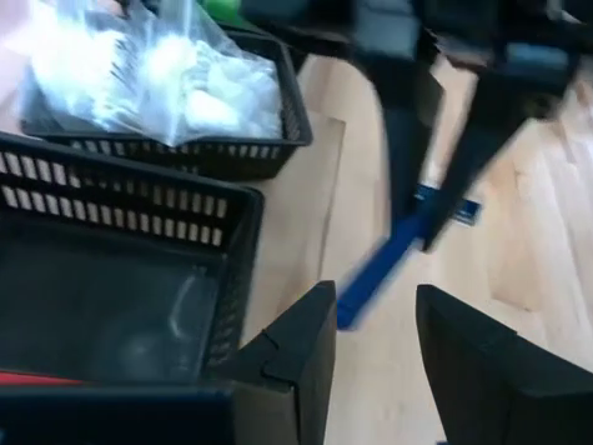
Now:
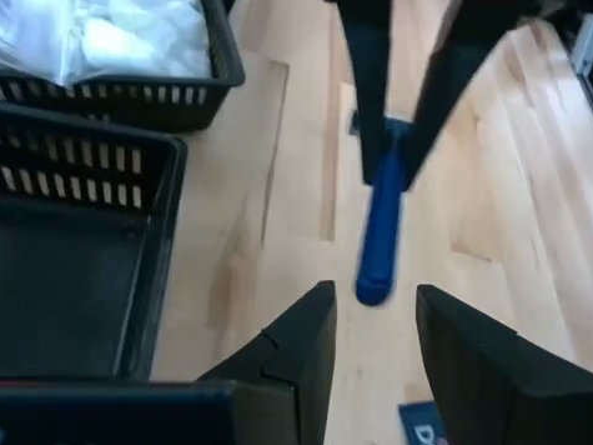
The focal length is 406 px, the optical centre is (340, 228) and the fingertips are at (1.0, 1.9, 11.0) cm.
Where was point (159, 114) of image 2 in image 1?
[236, 165]
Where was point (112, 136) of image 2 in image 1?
[205, 187]
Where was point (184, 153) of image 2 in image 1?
[261, 202]
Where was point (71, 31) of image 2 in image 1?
[179, 102]
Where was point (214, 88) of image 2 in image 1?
[285, 146]
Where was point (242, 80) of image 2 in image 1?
[310, 140]
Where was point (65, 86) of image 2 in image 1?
[171, 146]
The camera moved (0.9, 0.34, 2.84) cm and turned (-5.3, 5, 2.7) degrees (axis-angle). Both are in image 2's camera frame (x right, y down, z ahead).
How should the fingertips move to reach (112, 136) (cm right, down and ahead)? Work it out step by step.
Same point in image 1: (205, 187)
Lens distortion: small
Corrected for the turn = (205, 187) rotated by (5.3, -5, -2.7) degrees = (159, 154)
Parallax in x = 159 − 112 = 47 px
Pixels from centre = 159 − 340 = -181 px
Depth = (focal length × move right − pixels from centre × move ahead) / parallax = (406 × 0.9 − (-181) × 2.84) / 47 = (365.4 − (-514.04)) / 47 = 879.44 / 47 = 18.7 cm
Right of the camera = (x − centre x) × depth / focal length = (112 − 340) × 18.7 / 406 = -10.5 cm
Down from the camera = (y − centre y) × depth / focal length = (136 − 228) × 18.7 / 406 = -4.2 cm
Offset = (right, down, depth) − fingertips = (-10.5, -4.2, 18.7) − (1.0, 1.9, 11.0) = (-11.5, -6.1, 7.7) cm
Would closing now pinch that exact spot? no
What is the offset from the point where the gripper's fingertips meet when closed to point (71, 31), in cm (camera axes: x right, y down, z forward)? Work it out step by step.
Same point in image 1: (179, 102)
Lens distortion: small
Corrected for the turn = (179, 102) rotated by (5.3, -5, -2.7) degrees = (123, 63)
Parallax in x = 123 − 71 = 52 px
Pixels from centre = 123 − 340 = -217 px
Depth = (focal length × move right − pixels from centre × move ahead) / parallax = (406 × 0.9 − (-217) × 2.84) / 52 = (365.4 − (-616.28)) / 52 = 981.68 / 52 = 18.9 cm
Right of the camera ≈ -12.7 cm
Down from the camera ≈ -9.3 cm
Offset = (right, down, depth) − fingertips = (-12.7, -9.3, 18.9) − (1.0, 1.9, 11.0) = (-13.7, -11.2, 7.9) cm
Would closing now pinch that exact spot? no
